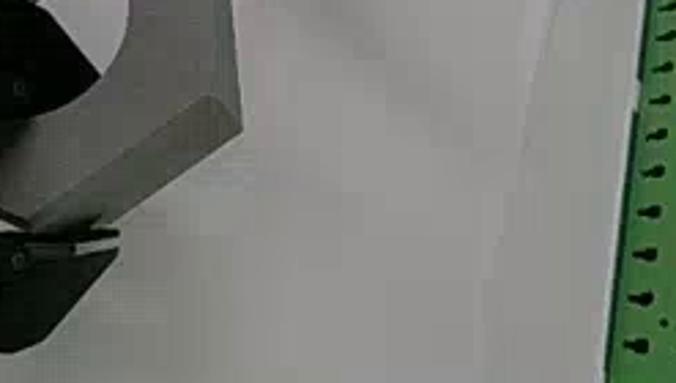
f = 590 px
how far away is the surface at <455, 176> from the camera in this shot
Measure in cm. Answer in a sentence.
Its depth is about 47.9cm.
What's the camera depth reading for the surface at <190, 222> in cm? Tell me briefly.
Close to 33.2cm.
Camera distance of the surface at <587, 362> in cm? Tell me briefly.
Looks like 57.1cm.
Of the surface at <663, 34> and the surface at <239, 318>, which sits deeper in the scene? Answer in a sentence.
The surface at <663, 34> is the farther one.
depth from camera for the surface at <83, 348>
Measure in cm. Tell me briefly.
About 29.0cm from the camera.
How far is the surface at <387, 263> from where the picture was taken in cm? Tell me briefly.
Roughly 42.0cm.
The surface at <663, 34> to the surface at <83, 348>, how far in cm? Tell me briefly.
Roughly 75.9cm.
